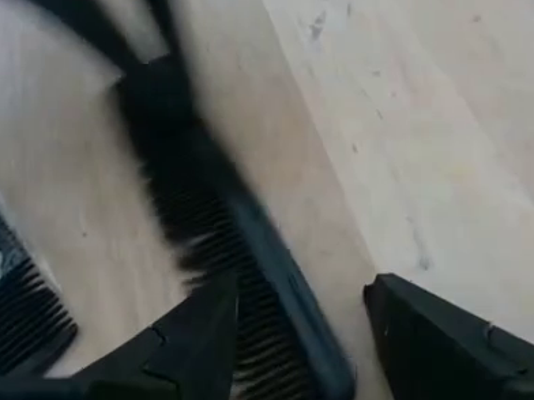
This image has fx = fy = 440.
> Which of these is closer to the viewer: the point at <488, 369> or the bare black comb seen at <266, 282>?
The point at <488, 369>, it seems.
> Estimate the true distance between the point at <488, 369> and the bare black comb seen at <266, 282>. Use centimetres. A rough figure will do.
About 5 centimetres apart.
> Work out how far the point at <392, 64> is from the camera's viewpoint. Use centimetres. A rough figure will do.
The depth is 13 centimetres.
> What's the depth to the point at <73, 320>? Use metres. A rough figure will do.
About 0.10 metres.
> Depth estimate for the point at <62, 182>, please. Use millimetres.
It's 118 millimetres away.
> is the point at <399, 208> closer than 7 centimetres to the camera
No.
